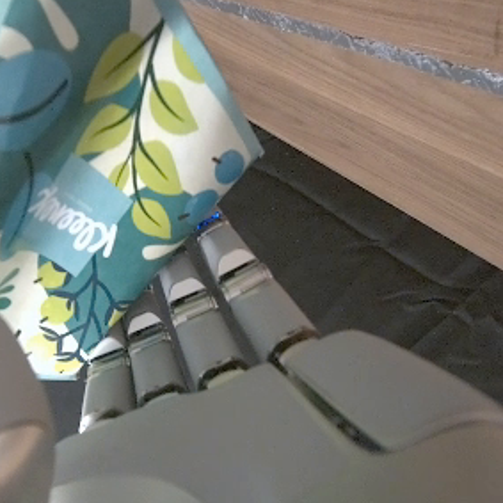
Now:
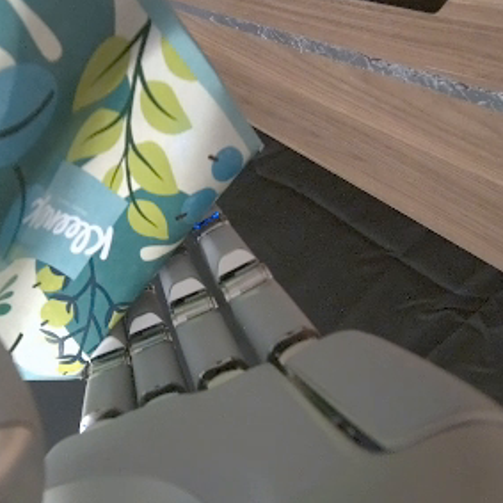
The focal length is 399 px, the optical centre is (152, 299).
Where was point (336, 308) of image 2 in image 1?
[324, 302]
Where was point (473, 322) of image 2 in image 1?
[458, 313]
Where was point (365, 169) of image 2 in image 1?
[349, 157]
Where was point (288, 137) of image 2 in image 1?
[272, 124]
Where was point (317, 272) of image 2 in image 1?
[301, 263]
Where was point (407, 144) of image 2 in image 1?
[391, 129]
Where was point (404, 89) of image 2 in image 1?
[387, 69]
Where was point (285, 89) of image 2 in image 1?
[268, 74]
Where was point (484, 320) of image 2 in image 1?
[469, 311]
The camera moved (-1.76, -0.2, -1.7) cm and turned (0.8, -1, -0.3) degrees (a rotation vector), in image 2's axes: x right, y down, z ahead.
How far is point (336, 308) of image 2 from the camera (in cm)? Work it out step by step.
In image 1: (324, 302)
Lens distortion: small
Corrected for the turn = (324, 302) rotated by (-0.8, 1, 0.3) degrees = (332, 309)
Parallax in x = 332 - 336 = -4 px, too small to triangulate
Estimated depth ≈ 55.9 cm
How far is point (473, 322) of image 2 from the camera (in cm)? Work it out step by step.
In image 1: (458, 313)
Lens distortion: small
Corrected for the turn = (458, 313) rotated by (-0.8, 1, 0.3) degrees = (469, 320)
Parallax in x = 469 - 473 = -4 px, too small to triangulate
Estimated depth ≈ 46.4 cm
